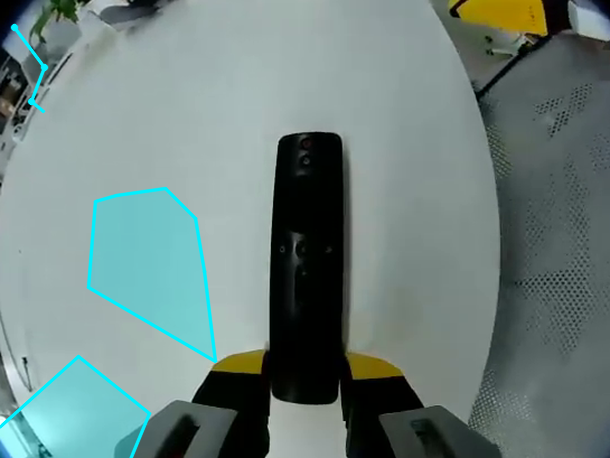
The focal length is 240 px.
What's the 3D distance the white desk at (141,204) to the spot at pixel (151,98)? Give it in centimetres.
11
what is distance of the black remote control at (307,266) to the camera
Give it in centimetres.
11
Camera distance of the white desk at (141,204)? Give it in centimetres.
14
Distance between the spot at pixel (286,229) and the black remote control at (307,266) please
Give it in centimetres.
2
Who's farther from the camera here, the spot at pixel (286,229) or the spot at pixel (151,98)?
spot at pixel (151,98)
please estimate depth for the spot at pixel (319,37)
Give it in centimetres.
16
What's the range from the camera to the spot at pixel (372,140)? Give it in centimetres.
14
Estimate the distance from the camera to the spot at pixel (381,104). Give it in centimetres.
14
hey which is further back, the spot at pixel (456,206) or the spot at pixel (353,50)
spot at pixel (353,50)
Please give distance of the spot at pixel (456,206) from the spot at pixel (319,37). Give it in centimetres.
18
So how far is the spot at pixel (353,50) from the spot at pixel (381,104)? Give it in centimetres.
7
